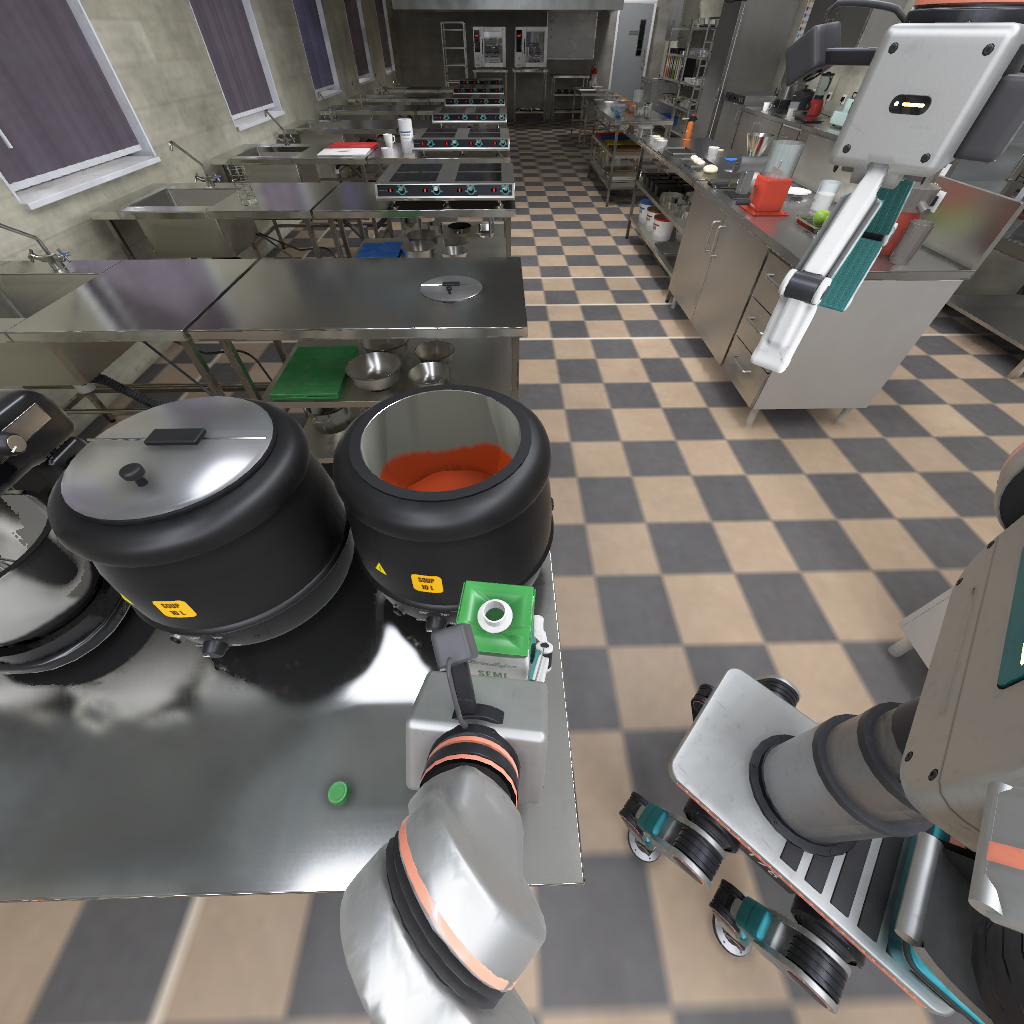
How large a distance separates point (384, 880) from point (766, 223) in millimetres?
3058

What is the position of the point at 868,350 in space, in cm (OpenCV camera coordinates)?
(178.5, -80.8, 208.6)

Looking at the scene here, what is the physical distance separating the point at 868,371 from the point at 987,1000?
2681mm

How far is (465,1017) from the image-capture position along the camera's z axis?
165mm

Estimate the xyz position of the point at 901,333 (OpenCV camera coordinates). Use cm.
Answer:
(189.1, -86.7, 202.3)

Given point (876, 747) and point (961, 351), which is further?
point (961, 351)

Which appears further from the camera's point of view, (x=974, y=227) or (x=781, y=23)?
(x=781, y=23)

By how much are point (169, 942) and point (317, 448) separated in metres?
1.691

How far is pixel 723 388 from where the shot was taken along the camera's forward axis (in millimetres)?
2729

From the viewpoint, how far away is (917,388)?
2.730 meters

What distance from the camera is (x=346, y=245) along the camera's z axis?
3114 mm

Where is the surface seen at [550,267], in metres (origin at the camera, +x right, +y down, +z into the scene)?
(0.382, -2.428, 4.139)

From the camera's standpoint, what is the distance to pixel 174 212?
2.415 metres

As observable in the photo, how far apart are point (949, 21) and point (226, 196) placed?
3836 millimetres

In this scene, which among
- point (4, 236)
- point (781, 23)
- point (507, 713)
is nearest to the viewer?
point (507, 713)

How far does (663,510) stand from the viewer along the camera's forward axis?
6.661ft

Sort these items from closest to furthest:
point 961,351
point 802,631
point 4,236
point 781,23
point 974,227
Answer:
1. point 802,631
2. point 974,227
3. point 4,236
4. point 961,351
5. point 781,23

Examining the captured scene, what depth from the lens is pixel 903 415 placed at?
2.537 meters

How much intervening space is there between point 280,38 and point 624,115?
4.032 m

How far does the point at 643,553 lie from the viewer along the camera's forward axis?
6.110 feet

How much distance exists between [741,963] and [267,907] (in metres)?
1.227

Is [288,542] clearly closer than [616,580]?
Yes

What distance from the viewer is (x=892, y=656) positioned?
5.101 feet
